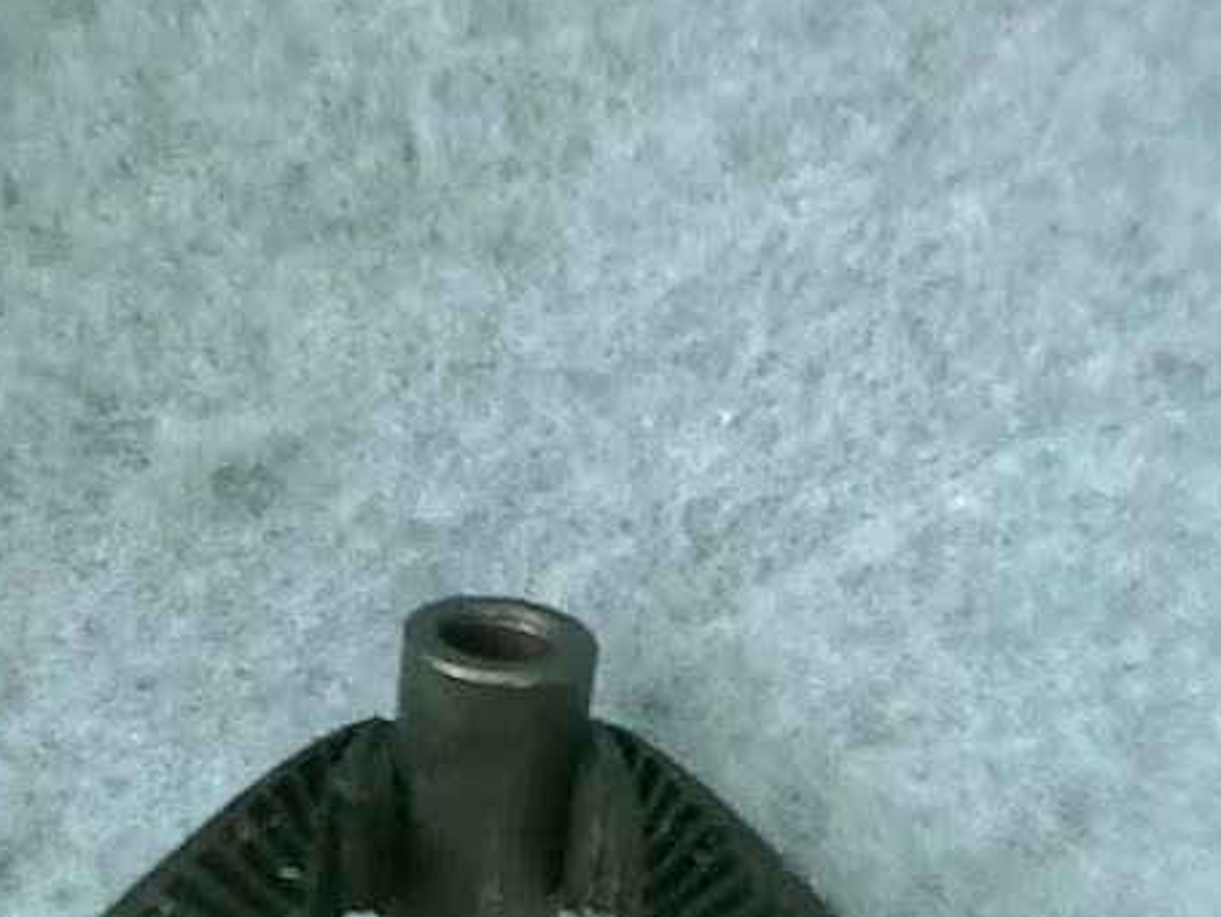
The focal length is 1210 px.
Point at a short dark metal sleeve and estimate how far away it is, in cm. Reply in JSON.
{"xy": [490, 740], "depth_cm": 10.8}
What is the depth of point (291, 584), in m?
0.142
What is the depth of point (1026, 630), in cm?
13.3
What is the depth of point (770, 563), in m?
0.135
